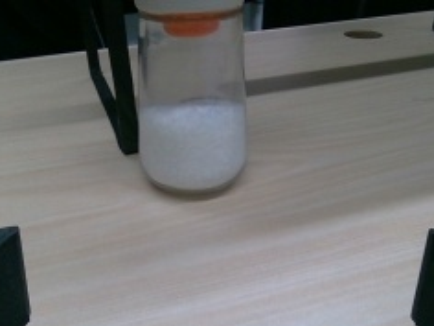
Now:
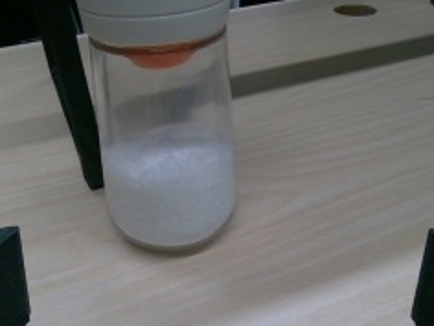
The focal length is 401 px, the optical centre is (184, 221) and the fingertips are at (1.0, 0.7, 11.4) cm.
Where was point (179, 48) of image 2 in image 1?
[206, 17]
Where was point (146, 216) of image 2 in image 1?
[172, 159]
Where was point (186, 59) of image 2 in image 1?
[211, 30]
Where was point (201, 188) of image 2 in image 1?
[218, 137]
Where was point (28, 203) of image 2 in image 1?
[72, 162]
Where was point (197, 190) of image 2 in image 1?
[215, 138]
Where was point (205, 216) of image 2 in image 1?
[220, 162]
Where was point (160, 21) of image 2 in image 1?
out of view
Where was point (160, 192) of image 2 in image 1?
[185, 137]
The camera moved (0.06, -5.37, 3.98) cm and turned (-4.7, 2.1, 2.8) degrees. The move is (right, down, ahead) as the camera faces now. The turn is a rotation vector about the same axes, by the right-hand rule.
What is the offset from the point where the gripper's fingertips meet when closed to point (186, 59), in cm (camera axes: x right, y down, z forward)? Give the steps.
Match in image 1: (211, 30)
Lens distortion: small
With the camera's turn undone = (211, 30) rotated by (4.7, -2.1, -2.8) degrees = (187, -13)
Parallax in y = -13 − 59 = -72 px
Pixels from centre = -13 − 221 = -234 px
Depth = (focal length × move down − pixels from centre × move ahead) ÷ parallax = (401 × (-5.37) − (-234) × 3.98) ÷ (-72) = (-2153.37 − (-931.32)) ÷ (-72) = -1222.05 ÷ (-72) = 17.0 cm
Right of the camera = (x − centre x) × depth ÷ focal length = (186 − 184) × 17.0 ÷ 401 = 0.1 cm
Down from the camera = (y − centre y) × depth ÷ focal length = (59 − 221) × 17.0 ÷ 401 = -6.9 cm
Offset = (right, down, depth) − fingertips = (0.1, -6.9, 17.0) − (1.0, 0.7, 11.4) = (-0.9, -7.6, 5.6) cm
Between the fingers? no
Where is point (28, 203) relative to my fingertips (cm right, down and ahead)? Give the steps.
Match in image 1: (72, 162)
Lens distortion: small
With the camera's turn undone = (72, 162) rotated by (4.7, -2.1, -2.8) degrees = (50, 133)
Parallax in y = 133 − 203 = -70 px
Pixels from centre = 133 − 221 = -88 px
Depth = (focal length × move down − pixels from centre × move ahead) ÷ parallax = (401 × (-5.37) − (-88) × 3.98) ÷ (-70) = (-2153.37 − (-350.24)) ÷ (-70) = -1803.13 ÷ (-70) = 25.8 cm
Right of the camera = (x − centre x) × depth ÷ focal length = (28 − 184) × 25.8 ÷ 401 = -10.0 cm
Down from the camera = (y − centre y) × depth ÷ focal length = (203 − 221) × 25.8 ÷ 401 = -1.2 cm
Offset = (right, down, depth) − fingertips = (-10.0, -1.2, 25.8) − (1.0, 0.7, 11.4) = (-11.0, -1.9, 14.4) cm
Between the fingers? no
